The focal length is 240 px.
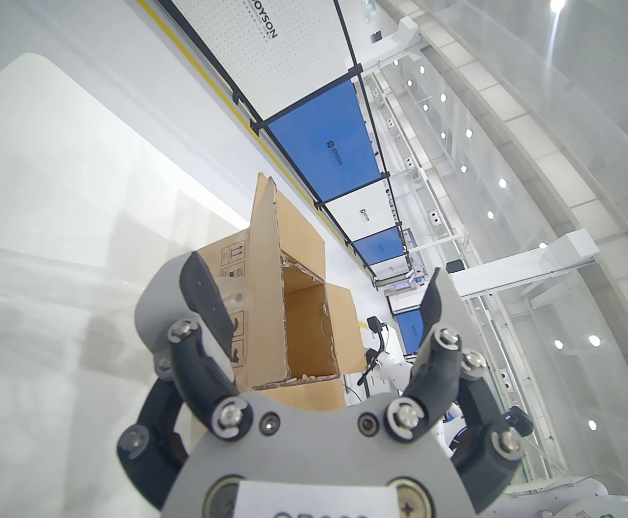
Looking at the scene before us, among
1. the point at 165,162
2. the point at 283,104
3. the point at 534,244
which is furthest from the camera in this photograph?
the point at 534,244

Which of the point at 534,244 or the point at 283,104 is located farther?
the point at 534,244

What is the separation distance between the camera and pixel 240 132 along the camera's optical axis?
2.077 metres

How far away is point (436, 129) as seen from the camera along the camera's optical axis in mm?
6267

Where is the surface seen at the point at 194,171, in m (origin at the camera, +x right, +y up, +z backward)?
(-0.766, 0.537, -1.404)

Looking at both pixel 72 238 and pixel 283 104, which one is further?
pixel 283 104

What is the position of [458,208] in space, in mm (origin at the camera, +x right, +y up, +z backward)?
(3699, 1351, -6141)

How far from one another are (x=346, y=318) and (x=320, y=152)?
2.517 m

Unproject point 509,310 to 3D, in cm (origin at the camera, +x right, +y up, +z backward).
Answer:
(479.2, -129.9, -573.8)

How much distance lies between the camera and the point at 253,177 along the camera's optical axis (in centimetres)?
207.9

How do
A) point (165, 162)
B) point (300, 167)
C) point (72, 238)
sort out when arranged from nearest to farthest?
1. point (72, 238)
2. point (165, 162)
3. point (300, 167)

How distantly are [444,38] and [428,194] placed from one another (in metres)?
3.661

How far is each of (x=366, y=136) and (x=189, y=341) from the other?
9.593 feet

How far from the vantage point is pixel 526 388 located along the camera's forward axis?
5.231 m

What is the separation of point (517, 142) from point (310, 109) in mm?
4682

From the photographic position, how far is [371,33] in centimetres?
535.1

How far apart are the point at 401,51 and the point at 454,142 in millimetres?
2528

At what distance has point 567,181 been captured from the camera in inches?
159.56

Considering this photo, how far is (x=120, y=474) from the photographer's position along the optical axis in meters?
0.247

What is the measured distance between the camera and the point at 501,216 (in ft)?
18.157

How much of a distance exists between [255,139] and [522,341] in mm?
7190

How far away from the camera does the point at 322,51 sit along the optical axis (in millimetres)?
1844

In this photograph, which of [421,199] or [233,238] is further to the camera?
[421,199]
